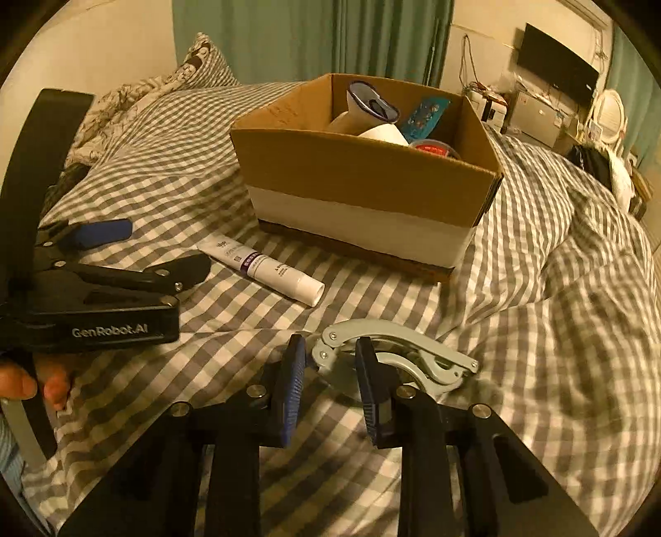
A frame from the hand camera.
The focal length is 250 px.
Measured from the camera, the surface at x=341, y=235 is 196 mm away.
The difference in camera distance, the box at x=364, y=174 minus the surface at x=474, y=188, is 22 mm.
Of the surface at x=470, y=174 and the surface at x=255, y=469, the one sitting further away is the surface at x=470, y=174.
The surface at x=467, y=168 sits 114 mm from the camera.
